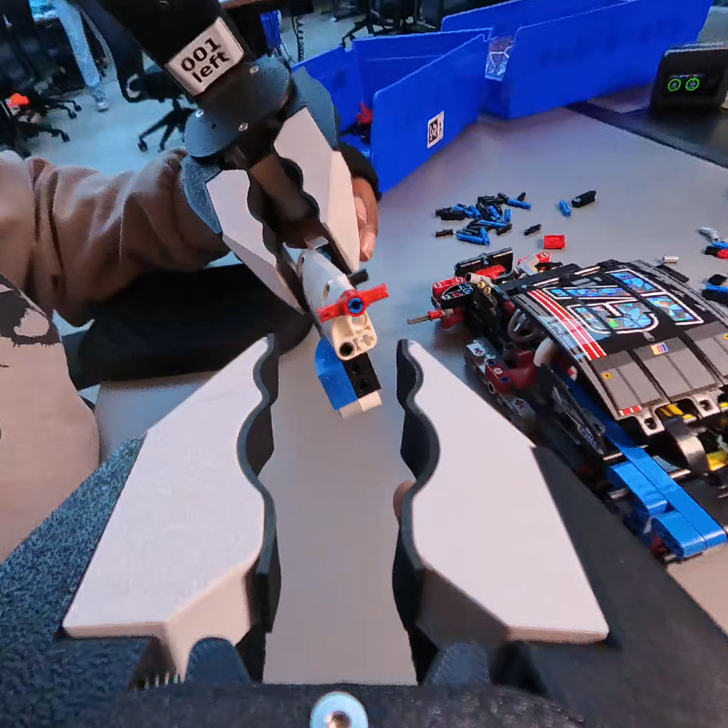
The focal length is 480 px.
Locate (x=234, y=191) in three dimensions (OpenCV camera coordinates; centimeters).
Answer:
(-7.0, -9.1, 25.8)

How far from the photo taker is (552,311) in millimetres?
233

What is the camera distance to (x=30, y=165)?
38.7 cm

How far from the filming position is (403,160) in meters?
0.557

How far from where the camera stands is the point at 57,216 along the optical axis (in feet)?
1.234

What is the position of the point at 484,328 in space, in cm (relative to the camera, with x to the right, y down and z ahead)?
(7.7, -2.2, 32.0)

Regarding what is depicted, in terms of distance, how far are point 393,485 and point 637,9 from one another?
0.698m

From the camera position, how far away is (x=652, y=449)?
202mm

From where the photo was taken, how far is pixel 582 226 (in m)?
0.432

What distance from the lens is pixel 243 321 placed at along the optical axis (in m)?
0.356

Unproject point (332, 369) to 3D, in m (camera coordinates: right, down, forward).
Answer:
(-0.012, 0.002, 0.172)

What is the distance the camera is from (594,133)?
1.943 ft

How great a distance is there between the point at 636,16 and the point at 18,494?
0.814m

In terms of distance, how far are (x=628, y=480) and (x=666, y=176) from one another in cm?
41.2

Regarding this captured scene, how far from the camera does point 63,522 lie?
7.3 cm
